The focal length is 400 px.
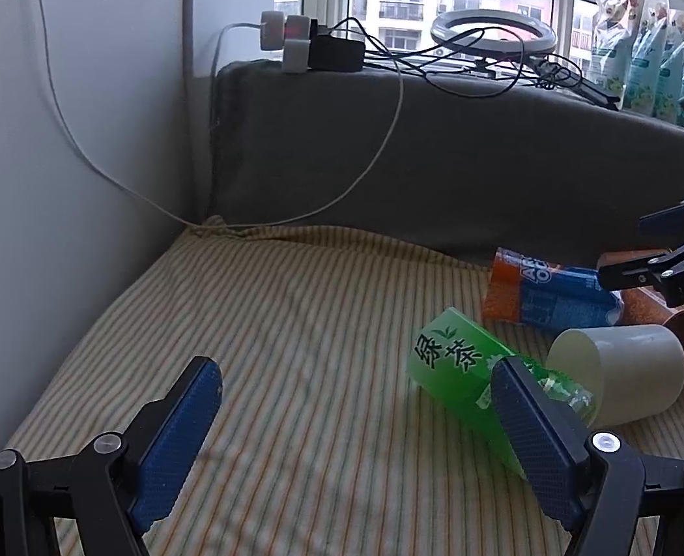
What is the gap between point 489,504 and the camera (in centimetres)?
19.4

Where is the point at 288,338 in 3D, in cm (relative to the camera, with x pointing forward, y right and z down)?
(32.1, -4.3, 4.9)

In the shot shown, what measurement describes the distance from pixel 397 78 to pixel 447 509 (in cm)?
40.0

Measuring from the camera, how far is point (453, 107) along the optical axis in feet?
1.29

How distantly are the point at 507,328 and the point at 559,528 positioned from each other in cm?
19.3

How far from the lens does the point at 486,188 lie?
0.43m

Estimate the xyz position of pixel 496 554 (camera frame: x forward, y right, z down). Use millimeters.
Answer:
(166, 80, 150)

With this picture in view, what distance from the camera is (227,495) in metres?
0.20

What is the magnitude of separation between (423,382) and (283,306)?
0.504ft

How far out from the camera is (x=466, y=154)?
0.41 m

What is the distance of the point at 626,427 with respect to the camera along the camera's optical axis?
229 millimetres

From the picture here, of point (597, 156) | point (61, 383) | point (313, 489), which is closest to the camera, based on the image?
point (313, 489)

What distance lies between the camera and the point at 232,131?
0.46 meters

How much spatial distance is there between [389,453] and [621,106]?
614 mm

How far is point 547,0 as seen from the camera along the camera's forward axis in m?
0.88

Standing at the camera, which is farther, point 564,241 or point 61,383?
point 564,241

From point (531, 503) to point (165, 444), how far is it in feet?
0.69

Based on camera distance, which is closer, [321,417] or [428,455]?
[428,455]

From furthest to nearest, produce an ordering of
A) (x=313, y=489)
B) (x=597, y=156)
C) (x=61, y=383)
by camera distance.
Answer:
(x=597, y=156) → (x=61, y=383) → (x=313, y=489)

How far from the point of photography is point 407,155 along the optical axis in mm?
427

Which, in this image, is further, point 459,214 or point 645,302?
point 459,214

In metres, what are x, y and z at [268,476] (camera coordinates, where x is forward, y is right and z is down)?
(0.212, -0.044, 0.117)

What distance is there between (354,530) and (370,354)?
0.15 m
